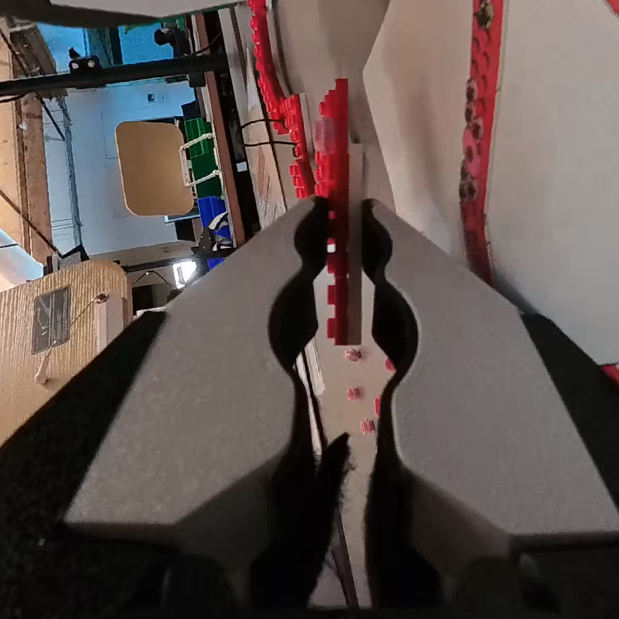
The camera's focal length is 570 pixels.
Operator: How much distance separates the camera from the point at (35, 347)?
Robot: 22.3 in
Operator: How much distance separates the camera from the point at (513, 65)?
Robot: 3.7 in
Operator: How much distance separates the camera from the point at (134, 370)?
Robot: 3.4 in
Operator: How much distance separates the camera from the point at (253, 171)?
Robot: 24.2 in
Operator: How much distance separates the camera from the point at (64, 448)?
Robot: 3.0 in
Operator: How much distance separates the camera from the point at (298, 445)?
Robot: 3.0 in
